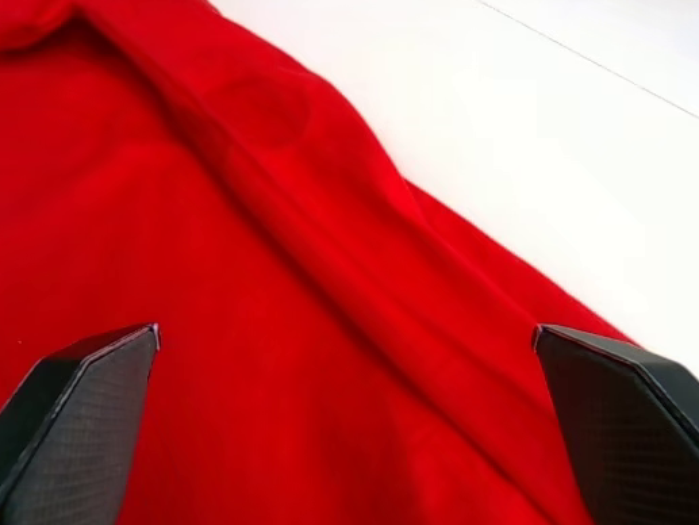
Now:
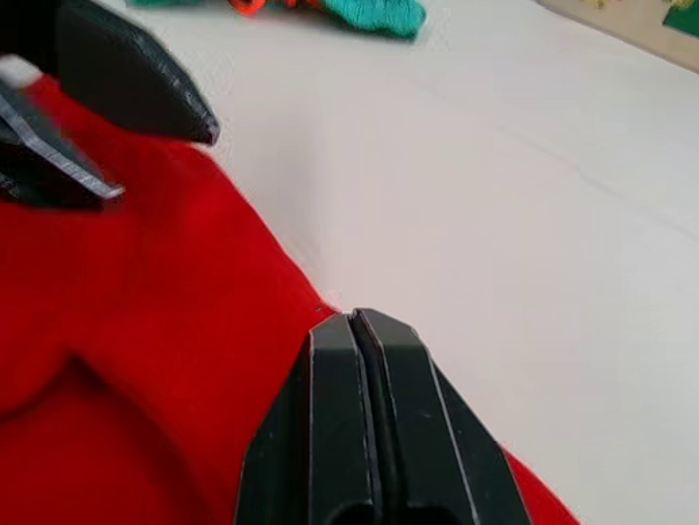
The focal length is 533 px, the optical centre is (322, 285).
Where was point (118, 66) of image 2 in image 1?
out of view
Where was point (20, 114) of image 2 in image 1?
out of view
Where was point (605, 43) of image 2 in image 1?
out of view
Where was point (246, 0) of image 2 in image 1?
out of view
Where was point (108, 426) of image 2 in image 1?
[103, 57]
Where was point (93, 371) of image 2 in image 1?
[94, 34]
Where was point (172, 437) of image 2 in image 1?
[133, 53]
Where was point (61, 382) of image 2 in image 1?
[78, 41]
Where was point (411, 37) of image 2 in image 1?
out of view
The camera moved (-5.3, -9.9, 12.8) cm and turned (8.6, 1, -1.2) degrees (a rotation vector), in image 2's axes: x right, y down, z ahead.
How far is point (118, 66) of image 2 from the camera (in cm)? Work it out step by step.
Match in image 1: out of view, so can't triangulate
Depth ≈ 14.2 cm
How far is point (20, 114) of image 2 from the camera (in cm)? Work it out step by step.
Match in image 1: out of view, so can't triangulate
Depth ≈ 11.2 cm
